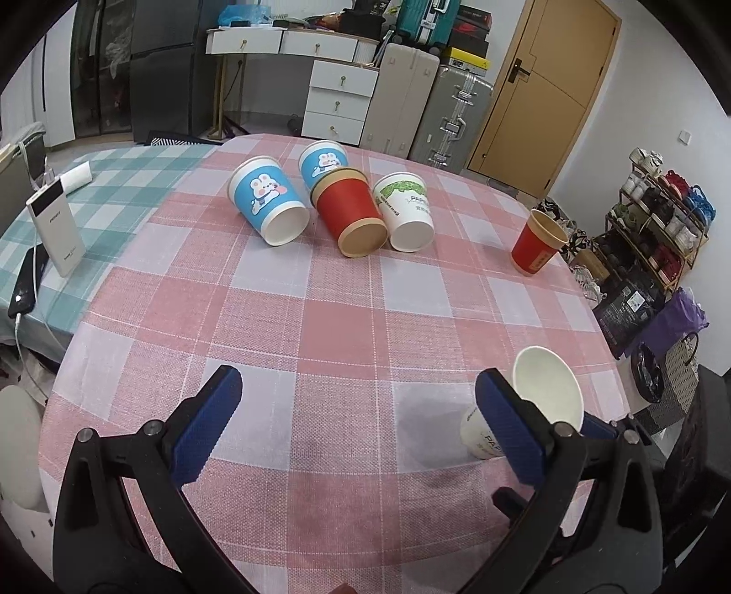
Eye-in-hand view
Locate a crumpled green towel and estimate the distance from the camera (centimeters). not in frame
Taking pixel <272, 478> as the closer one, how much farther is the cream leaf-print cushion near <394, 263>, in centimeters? can't see any cream leaf-print cushion
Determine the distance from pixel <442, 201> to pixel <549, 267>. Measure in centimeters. 26.3 cm
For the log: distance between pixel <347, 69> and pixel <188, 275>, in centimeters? 200.1 cm
